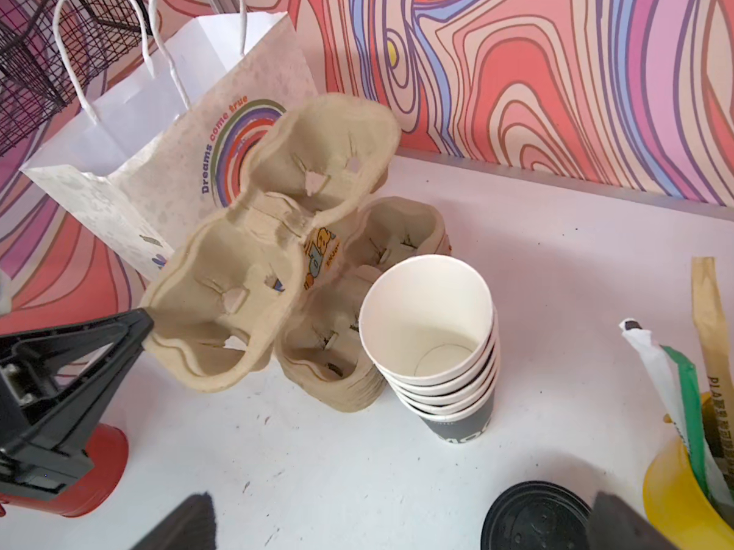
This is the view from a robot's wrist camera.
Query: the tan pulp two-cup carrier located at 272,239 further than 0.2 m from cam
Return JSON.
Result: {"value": true}
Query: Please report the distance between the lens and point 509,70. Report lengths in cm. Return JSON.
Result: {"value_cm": 50.3}
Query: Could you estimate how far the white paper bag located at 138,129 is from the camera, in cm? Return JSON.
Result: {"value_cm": 40.3}
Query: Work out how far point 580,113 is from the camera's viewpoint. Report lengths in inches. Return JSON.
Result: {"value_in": 19.1}
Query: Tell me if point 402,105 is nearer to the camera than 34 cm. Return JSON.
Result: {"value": false}
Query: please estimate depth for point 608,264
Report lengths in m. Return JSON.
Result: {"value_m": 0.441}
